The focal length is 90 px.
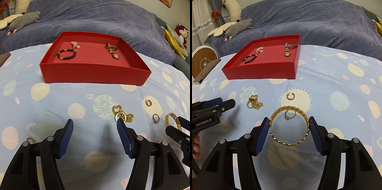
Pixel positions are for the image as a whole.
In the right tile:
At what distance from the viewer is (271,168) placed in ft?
0.351

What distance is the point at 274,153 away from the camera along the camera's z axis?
124mm

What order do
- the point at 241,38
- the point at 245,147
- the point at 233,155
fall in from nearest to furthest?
the point at 245,147, the point at 233,155, the point at 241,38

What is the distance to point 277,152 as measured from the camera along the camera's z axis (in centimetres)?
12.5

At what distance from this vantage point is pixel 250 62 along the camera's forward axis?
0.315 metres

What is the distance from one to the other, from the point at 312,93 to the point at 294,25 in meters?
0.819

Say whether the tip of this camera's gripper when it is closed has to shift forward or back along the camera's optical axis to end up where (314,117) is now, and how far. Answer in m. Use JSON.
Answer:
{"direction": "forward", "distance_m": 0.026}

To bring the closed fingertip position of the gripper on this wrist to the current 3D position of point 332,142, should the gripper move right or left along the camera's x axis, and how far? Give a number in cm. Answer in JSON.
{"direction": "right", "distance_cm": 3.7}

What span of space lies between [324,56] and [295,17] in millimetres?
947

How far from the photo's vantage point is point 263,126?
9.7cm

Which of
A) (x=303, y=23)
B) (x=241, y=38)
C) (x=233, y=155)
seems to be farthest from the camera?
(x=241, y=38)

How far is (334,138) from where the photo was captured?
2.70 inches

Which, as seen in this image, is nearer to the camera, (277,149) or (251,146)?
(251,146)

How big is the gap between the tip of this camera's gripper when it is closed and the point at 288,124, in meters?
0.030

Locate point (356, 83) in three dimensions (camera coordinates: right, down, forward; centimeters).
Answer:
(18.8, -3.2, 18.9)

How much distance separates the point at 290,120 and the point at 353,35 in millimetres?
904

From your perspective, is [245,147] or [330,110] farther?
[330,110]

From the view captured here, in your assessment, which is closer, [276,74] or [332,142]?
[332,142]

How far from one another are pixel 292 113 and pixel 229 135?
0.142 m

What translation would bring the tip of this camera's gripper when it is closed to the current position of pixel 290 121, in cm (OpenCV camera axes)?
(0.3, 1.1, 2.8)

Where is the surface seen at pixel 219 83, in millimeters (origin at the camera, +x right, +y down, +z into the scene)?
(-261, -45, 271)

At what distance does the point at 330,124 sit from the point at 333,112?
0.090 feet

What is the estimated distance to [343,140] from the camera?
0.068 metres

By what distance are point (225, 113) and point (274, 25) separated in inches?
40.29

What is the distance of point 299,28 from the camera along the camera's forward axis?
2.049ft

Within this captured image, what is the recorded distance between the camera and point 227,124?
6.47 inches

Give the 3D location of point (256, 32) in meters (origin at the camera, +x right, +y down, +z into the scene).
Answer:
(-0.314, -0.649, 0.728)
